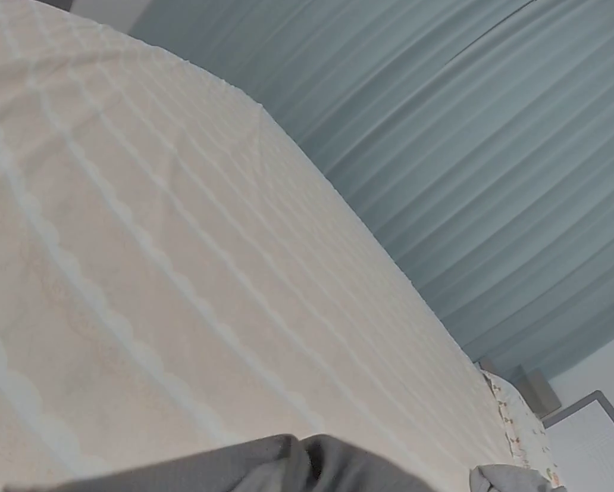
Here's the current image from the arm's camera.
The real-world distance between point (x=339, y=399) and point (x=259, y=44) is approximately 179.9 cm.
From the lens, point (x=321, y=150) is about 155.2 cm away.
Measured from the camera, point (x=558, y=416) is 105.8 cm away.
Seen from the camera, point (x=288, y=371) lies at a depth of 27.2 cm.
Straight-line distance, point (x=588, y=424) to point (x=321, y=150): 181.9 cm.
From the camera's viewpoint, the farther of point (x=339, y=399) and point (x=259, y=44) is point (x=259, y=44).
